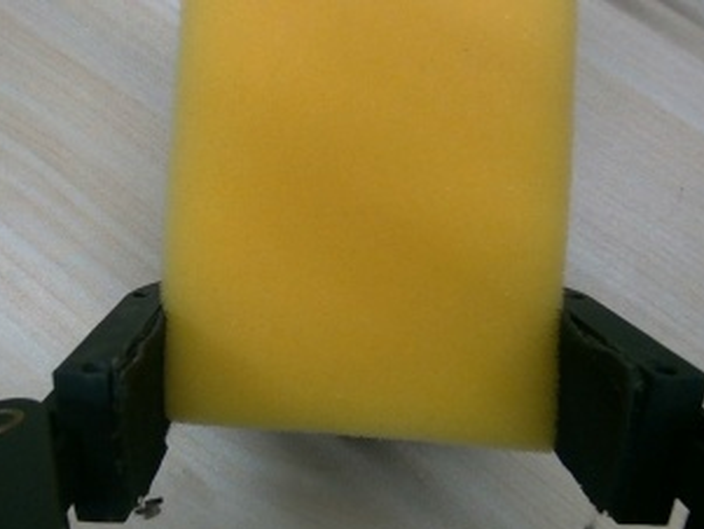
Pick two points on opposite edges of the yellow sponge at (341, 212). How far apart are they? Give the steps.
Physical size ≈ 6.5 cm
Opposite edges: (168, 203), (565, 225)
Size in pixels = sqrt((565 - 168)^2 + (225 - 203)^2) = 398 px
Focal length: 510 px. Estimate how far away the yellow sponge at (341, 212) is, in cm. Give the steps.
Distance from the camera = focal length * physical size / size in pixels = 510 * 6.5 / 398 = 8.3 cm
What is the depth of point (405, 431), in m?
0.083
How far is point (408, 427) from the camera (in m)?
0.083
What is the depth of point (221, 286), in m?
0.084
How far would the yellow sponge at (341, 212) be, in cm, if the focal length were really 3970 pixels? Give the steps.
Distance from the camera = focal length * physical size / size in pixels = 3970 * 6.5 / 398 = 64.8 cm
